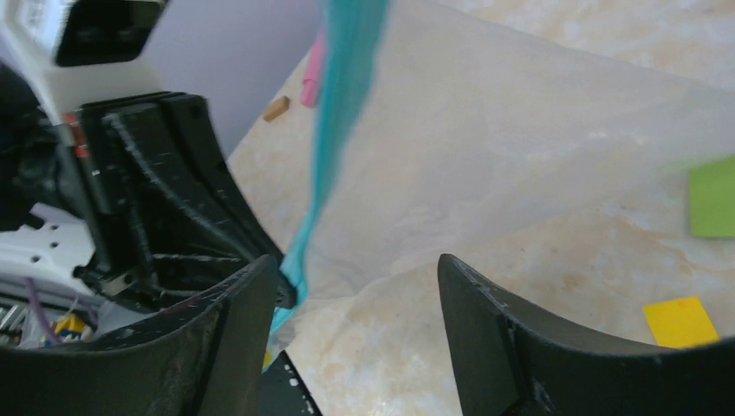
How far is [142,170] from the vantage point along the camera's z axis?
182 mm

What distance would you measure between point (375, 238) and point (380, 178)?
7.3 centimetres

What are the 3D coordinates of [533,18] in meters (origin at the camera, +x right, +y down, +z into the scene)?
(0.170, -0.198, 0.382)

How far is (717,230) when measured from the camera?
205 millimetres

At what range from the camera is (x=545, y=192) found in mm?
291

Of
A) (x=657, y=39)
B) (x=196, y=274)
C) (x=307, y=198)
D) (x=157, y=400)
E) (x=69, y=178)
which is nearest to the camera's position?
(x=157, y=400)

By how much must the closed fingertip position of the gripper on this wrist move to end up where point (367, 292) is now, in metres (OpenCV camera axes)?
(0.003, 0.056, 0.203)

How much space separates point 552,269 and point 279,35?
2.098ft

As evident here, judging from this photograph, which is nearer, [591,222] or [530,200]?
[591,222]

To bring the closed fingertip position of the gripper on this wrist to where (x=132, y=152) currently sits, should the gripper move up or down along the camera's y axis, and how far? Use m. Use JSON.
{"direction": "up", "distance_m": 0.047}

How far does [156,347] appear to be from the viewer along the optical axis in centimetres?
6.2

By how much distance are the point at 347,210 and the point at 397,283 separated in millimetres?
117

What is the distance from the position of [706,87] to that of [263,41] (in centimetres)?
64.3

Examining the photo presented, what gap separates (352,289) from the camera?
361mm

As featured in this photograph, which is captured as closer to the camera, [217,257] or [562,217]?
[217,257]

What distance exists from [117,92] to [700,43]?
0.38 meters

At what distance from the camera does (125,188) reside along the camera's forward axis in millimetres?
181

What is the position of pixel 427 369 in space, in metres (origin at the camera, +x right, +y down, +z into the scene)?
(0.045, 0.121, 0.284)

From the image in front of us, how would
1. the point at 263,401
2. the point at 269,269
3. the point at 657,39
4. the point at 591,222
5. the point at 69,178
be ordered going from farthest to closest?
the point at 263,401
the point at 657,39
the point at 591,222
the point at 69,178
the point at 269,269

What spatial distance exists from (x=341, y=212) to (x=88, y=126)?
279 mm

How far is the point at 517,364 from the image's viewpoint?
73mm

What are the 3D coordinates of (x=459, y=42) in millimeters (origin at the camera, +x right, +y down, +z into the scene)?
(107, -196, 434)

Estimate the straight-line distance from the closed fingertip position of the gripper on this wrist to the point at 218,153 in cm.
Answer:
10.9

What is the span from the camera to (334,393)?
0.32 m

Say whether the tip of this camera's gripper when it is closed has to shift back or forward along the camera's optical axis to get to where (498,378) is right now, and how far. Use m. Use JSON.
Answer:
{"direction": "back", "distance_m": 0.066}

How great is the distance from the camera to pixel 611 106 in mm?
289

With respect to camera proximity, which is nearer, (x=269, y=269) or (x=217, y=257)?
(x=269, y=269)
